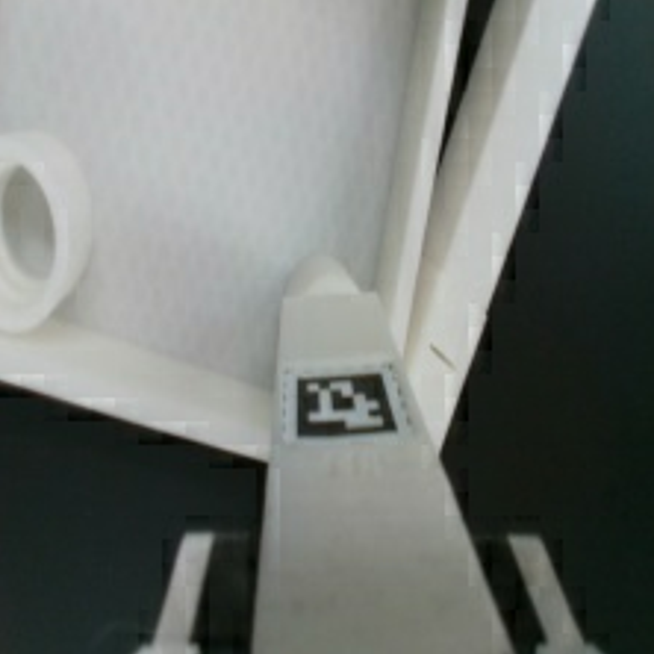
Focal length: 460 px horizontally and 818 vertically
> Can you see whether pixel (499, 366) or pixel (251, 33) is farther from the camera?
Pixel (499, 366).
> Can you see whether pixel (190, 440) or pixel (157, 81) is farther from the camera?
Pixel (190, 440).
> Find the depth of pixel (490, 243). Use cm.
17.1 cm.
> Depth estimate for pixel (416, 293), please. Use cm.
18.1 cm.
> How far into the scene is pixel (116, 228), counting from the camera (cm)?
17.2 cm.
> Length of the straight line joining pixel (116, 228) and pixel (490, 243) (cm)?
13.7 cm.
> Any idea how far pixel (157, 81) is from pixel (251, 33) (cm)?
3.5 cm.
